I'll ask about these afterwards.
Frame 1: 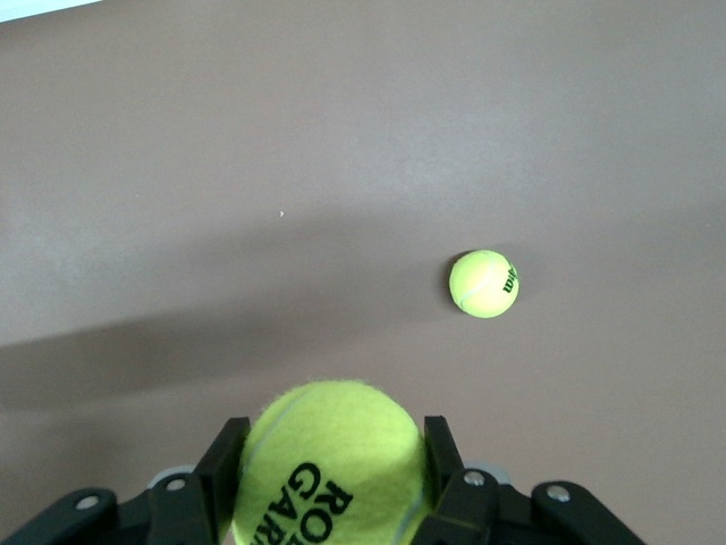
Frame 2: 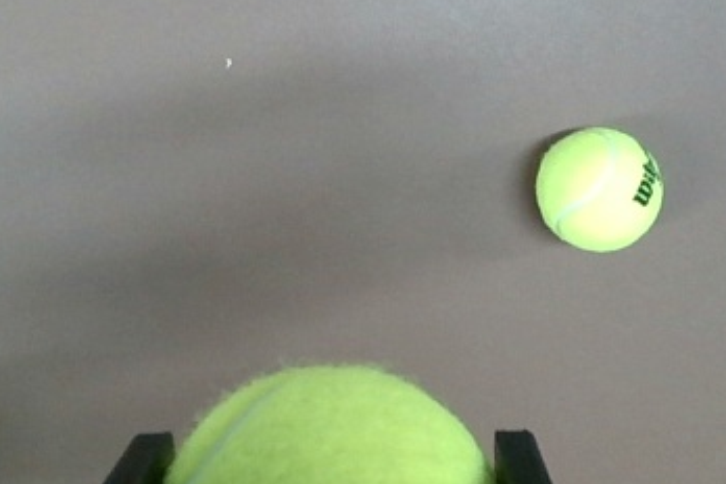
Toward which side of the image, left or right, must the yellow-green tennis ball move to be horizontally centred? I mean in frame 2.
left
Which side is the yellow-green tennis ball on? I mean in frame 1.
right
